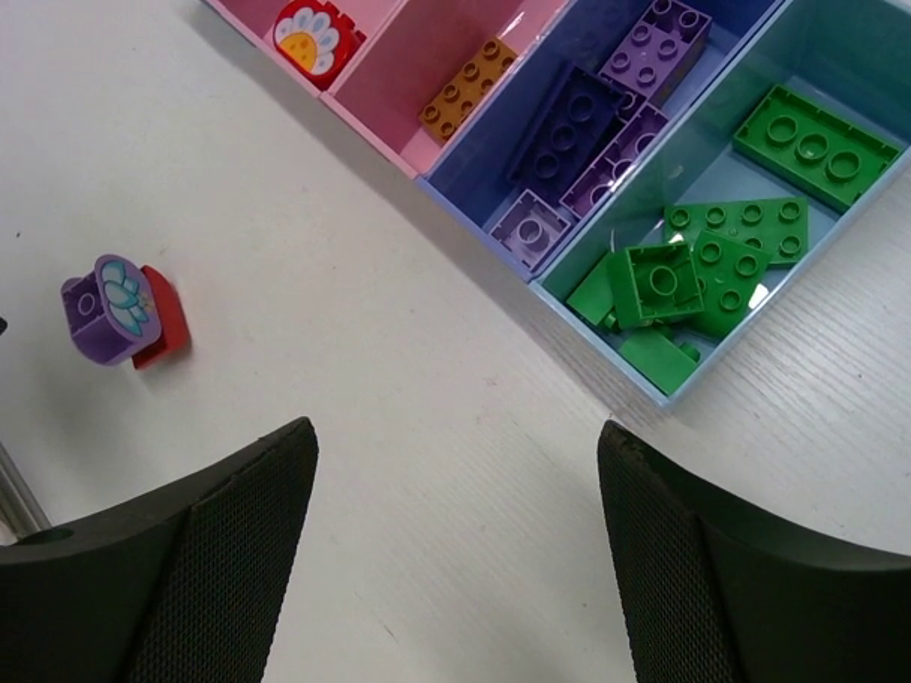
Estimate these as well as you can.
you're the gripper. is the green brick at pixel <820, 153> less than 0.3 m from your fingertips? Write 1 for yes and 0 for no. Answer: 1
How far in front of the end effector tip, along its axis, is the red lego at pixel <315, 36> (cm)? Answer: 29.1
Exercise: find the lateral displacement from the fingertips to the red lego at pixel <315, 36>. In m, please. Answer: 0.094 left
